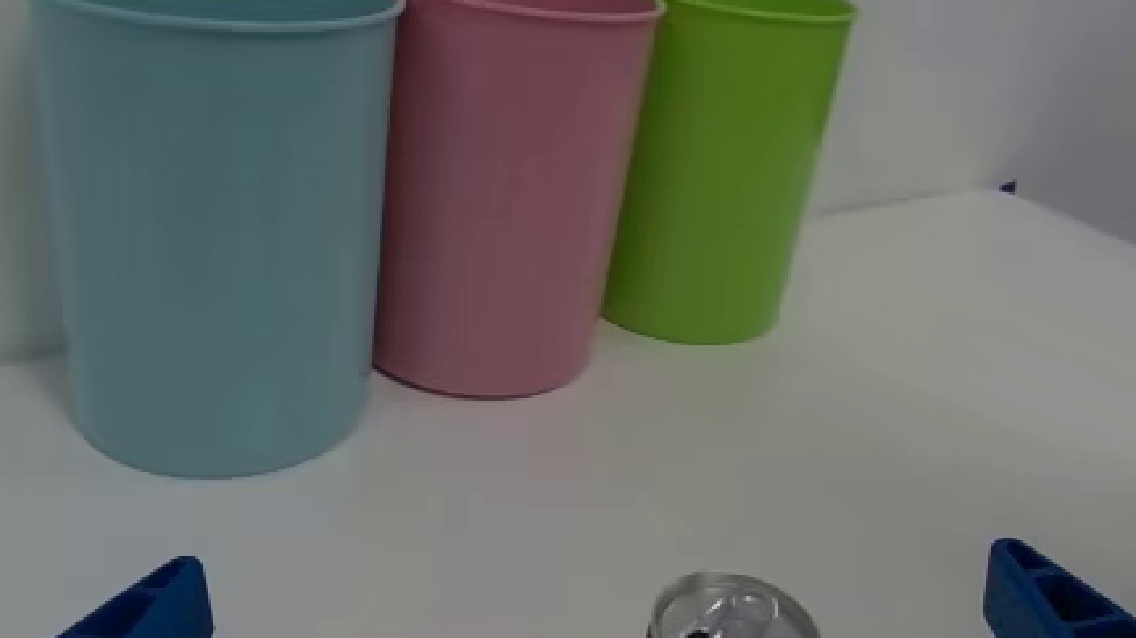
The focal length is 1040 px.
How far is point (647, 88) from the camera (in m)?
0.63
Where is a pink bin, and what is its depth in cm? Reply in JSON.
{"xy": [512, 119], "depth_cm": 52.3}
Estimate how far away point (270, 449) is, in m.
0.51
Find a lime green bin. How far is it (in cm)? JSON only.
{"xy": [736, 104], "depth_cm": 62.1}
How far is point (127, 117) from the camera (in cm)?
41.5
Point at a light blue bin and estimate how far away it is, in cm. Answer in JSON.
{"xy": [217, 172], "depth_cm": 43.1}
